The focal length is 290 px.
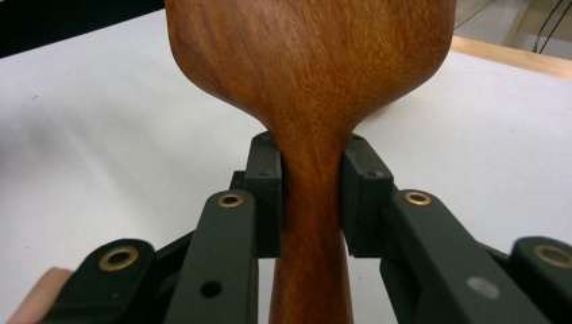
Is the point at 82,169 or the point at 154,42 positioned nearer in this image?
the point at 82,169

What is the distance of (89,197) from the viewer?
0.22 metres

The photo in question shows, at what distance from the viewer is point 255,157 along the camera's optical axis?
0.09m

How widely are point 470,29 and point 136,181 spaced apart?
2.63 metres

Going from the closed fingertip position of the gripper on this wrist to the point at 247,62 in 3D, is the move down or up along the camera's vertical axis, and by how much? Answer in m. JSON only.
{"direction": "up", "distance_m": 0.034}

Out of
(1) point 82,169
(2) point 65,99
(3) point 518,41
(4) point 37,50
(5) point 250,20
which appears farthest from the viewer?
(3) point 518,41

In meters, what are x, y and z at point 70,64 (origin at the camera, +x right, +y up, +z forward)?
(-0.280, 0.127, 0.380)

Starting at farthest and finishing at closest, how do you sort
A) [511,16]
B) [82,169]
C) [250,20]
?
[511,16] → [82,169] → [250,20]

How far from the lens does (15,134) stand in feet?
0.91

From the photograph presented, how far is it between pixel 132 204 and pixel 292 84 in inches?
6.98

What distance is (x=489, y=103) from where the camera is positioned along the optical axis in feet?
0.90

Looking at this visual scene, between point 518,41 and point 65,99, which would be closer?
point 65,99

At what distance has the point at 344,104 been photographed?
0.08 metres

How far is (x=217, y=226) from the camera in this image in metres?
0.06

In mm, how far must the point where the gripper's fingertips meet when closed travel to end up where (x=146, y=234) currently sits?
133

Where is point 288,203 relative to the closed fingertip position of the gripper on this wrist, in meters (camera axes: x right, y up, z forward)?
(-0.008, -0.006, -0.022)

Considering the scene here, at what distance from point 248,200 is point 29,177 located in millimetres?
255

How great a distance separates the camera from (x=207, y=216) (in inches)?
2.63

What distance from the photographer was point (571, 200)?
0.626ft

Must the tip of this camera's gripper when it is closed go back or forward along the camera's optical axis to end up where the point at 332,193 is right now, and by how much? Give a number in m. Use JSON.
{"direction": "back", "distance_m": 0.023}

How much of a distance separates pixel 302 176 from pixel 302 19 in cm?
4.3

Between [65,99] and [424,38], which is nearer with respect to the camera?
[424,38]

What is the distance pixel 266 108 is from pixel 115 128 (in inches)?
9.62

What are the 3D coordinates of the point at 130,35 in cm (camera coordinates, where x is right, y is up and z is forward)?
(-23.5, 19.0, 44.1)

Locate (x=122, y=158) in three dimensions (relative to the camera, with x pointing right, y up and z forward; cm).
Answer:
(-13.7, 0.2, 24.4)

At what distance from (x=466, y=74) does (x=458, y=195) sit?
17.7cm

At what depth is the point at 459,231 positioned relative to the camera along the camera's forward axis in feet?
0.20
